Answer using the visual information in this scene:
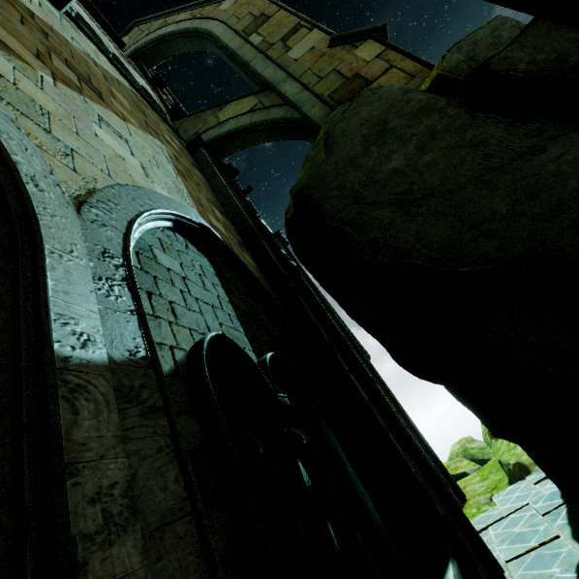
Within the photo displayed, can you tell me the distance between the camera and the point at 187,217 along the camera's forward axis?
3.79 m

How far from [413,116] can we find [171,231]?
3400 millimetres

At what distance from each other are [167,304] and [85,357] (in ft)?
3.63

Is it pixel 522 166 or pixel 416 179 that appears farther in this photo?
pixel 416 179

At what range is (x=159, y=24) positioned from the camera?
13.1 metres

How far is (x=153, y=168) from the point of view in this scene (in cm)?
427

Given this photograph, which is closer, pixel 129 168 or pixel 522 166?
pixel 522 166

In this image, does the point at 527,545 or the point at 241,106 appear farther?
the point at 241,106

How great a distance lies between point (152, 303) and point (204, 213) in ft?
11.3

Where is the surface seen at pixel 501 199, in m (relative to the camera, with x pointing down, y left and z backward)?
(-0.79, -1.86, -2.75)

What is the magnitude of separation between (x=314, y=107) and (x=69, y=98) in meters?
5.56

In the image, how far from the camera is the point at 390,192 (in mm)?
3565

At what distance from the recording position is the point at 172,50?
12.8m

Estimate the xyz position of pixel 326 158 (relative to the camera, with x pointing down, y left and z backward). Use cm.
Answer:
(-194, -54, -456)

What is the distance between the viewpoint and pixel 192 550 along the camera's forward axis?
1100 millimetres

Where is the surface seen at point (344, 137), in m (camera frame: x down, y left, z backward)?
(-2.23, -0.80, -4.55)

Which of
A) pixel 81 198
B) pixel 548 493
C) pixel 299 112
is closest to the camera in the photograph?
pixel 81 198

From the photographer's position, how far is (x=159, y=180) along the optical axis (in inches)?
163

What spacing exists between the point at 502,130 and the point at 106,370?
164 inches

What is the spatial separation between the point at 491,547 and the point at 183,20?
58.7 feet

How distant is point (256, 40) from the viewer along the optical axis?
31.5ft

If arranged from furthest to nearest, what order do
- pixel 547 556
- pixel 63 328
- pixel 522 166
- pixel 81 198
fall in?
pixel 547 556
pixel 522 166
pixel 81 198
pixel 63 328

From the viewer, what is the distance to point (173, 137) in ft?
26.5
